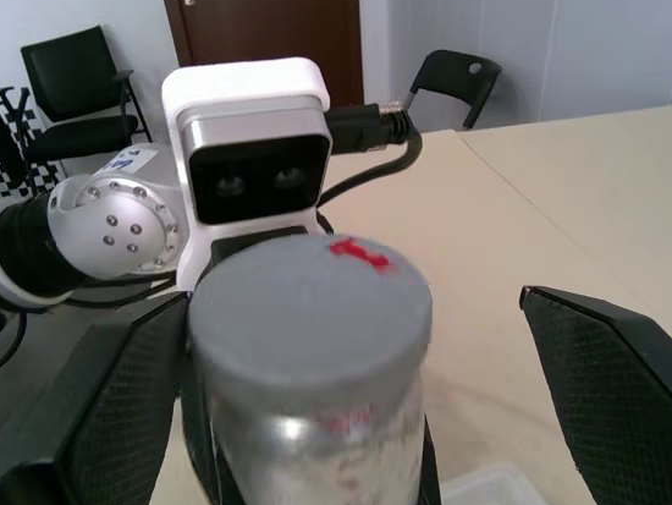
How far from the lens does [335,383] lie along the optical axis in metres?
0.076

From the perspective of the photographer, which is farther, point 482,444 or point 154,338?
point 482,444

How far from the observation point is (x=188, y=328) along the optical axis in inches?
3.50

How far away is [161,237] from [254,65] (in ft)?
0.427

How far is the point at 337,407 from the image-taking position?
7.9cm

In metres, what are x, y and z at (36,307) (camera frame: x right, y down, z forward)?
(-0.172, 0.031, 0.270)

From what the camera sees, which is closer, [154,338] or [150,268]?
[154,338]

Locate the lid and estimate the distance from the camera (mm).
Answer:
(306, 295), 89 mm

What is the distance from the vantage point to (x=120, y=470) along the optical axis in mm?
65

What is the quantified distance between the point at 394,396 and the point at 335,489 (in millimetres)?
22

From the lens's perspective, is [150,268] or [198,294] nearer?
[198,294]

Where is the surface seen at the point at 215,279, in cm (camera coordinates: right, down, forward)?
(-2.4, 0.5, 9.7)

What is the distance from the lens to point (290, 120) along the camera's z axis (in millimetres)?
137

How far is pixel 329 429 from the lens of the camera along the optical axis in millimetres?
81

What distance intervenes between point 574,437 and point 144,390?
0.073m

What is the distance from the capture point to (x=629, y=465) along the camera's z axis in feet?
0.228

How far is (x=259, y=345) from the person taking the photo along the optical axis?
80mm
